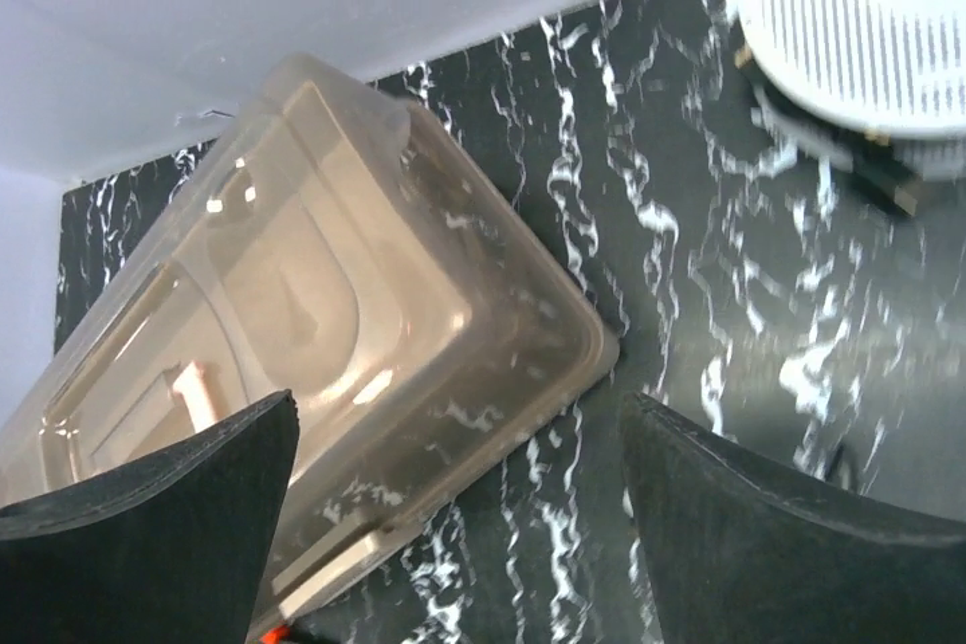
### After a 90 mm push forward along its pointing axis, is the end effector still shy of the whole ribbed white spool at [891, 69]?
yes

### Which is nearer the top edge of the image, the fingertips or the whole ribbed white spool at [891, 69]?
the whole ribbed white spool at [891, 69]

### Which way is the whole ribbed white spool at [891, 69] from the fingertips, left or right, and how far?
right by 222 mm

